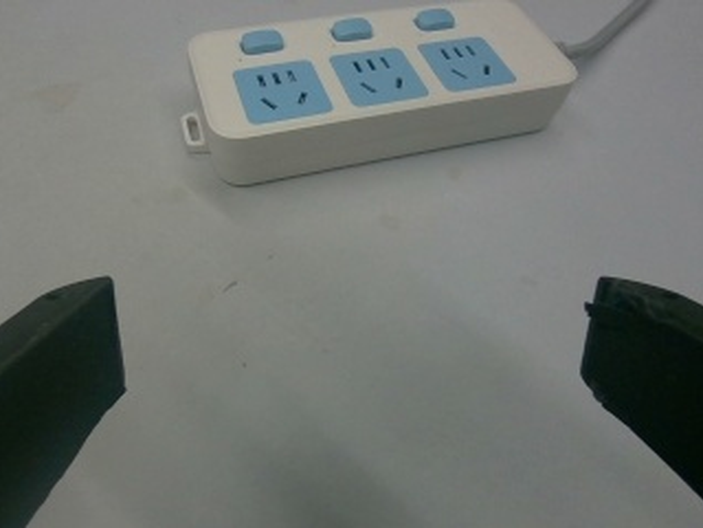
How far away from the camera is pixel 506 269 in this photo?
0.636 ft

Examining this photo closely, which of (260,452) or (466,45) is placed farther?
(466,45)

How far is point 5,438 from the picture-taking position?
0.191 feet

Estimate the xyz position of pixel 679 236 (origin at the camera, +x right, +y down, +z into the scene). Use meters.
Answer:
(0.139, -0.012, 0.214)

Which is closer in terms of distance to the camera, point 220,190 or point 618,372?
point 618,372

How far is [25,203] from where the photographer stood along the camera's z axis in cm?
18.2

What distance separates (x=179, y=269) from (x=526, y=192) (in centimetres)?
15.1

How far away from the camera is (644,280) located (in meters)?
0.198

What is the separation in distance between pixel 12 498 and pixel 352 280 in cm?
13.3

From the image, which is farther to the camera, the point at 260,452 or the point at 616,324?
the point at 260,452

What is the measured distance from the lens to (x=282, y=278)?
7.04 inches

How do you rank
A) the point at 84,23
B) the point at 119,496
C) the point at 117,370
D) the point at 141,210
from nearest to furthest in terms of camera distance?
the point at 117,370, the point at 119,496, the point at 141,210, the point at 84,23

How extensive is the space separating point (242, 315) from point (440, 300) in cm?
7.3

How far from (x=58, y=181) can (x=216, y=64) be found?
0.271 ft

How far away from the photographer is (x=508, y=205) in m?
0.212

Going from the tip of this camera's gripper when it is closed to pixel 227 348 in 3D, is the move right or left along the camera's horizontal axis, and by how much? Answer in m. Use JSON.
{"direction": "left", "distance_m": 0.041}

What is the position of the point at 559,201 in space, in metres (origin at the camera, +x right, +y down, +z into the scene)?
(0.090, -0.027, 0.217)

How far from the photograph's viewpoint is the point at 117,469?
13.6cm

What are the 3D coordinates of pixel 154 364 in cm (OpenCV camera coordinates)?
(-6.6, 3.4, 15.5)

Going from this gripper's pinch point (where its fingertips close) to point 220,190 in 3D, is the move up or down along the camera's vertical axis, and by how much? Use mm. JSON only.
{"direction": "up", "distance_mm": 37}

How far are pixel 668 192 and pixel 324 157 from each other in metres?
0.158

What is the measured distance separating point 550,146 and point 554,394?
0.124 m

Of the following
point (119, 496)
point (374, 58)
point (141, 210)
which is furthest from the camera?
point (374, 58)

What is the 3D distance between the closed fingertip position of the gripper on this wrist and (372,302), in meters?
0.066

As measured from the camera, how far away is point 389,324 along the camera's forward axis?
0.572 ft

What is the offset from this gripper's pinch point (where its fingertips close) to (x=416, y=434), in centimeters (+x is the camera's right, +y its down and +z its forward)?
(2.2, 4.8, 4.2)

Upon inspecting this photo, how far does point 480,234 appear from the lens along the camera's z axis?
202mm
